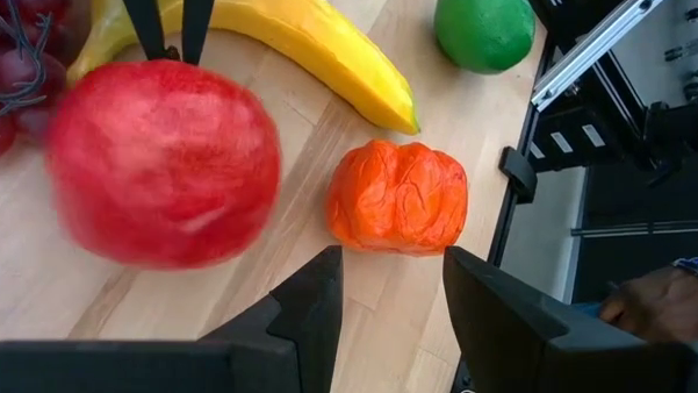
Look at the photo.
between the orange pepper seen at (397, 199) and the spot at (486, 91) which is further from camera
spot at (486, 91)
From where this photo was taken, how far away is the spot at (489, 302)? (Unit: millimetres)
74
Determine the distance from the spot at (486, 91) to the orange pepper seen at (397, 199). (Unit: millimetres)
219
Please estimate how far the spot at (396, 141) lies from the spot at (612, 144). (Unit: millimetres)
424
Measured from the camera, is the spot at (70, 263) farther than the spot at (396, 141)? Return a boolean.
false
Along the optical axis, what's the offset from the spot at (167, 287) to the spot at (612, 144)? (Unit: millimetres)
346
What's the spatial distance between the spot at (489, 302) and the spot at (167, 287)? (Unit: millimetres)
151
